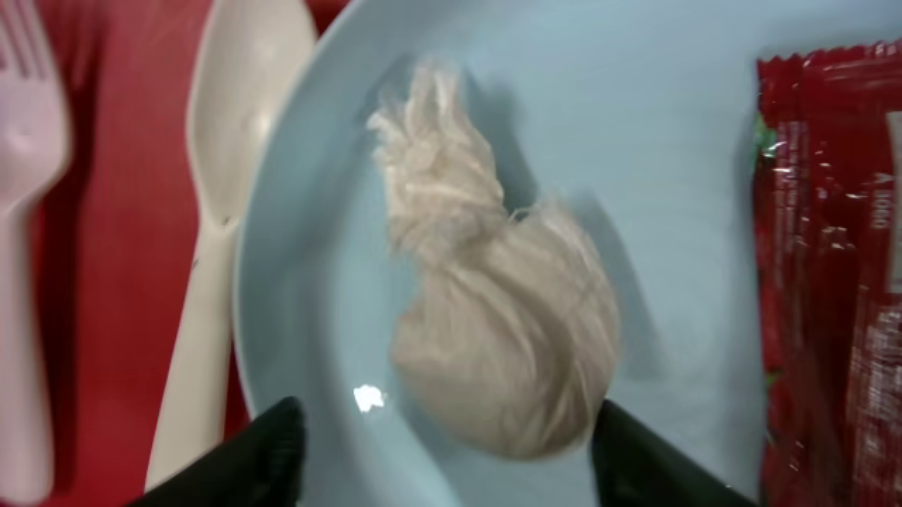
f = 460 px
How far is the pale blue plate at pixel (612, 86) displaced vertically from the end effector's aim, in the end effector frame?
1. 63 millimeters up
2. 63 millimeters down
1. 63 millimeters up
In this wrist-cam shot, is the pale blue plate on the left or the right side of the fingers?
1. right
2. left
1. right
Does the red wrapper lie closer than 40 millimeters to the tips of the claw?
1. Yes
2. No
2. No
